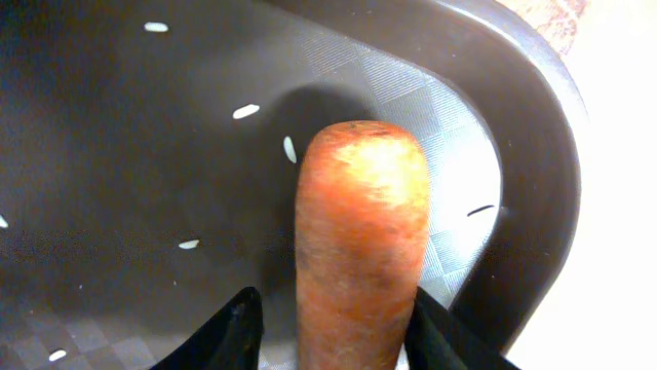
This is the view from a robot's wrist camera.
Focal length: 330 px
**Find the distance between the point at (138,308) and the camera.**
It's roughly 10.9 cm from the lens.

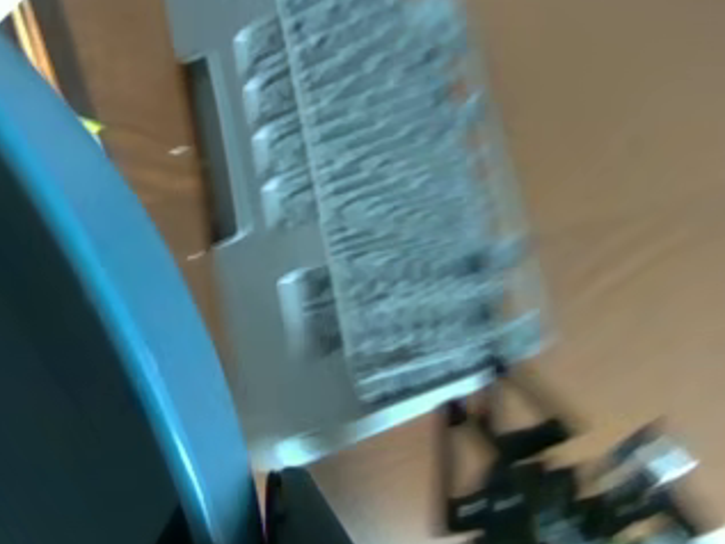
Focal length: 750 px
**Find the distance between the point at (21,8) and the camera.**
It's roughly 42.8 cm from the lens.

